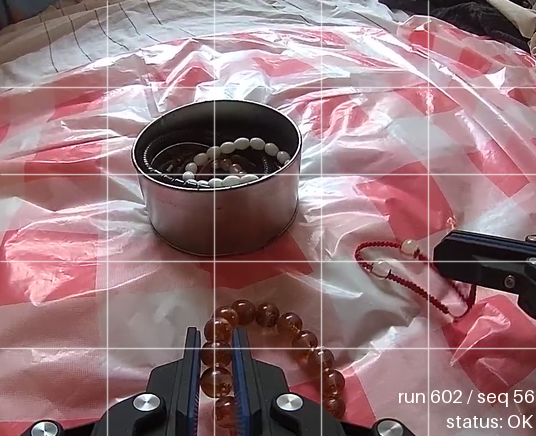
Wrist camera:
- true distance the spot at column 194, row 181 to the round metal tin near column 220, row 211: 48 millimetres.
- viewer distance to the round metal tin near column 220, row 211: 163 millimetres.
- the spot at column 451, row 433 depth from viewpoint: 112 millimetres.
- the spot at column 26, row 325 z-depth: 113 millimetres.
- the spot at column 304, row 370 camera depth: 137 millimetres.
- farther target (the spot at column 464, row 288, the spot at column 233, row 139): The spot at column 233, row 139.
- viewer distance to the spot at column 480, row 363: 137 millimetres.
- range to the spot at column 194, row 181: 201 millimetres.
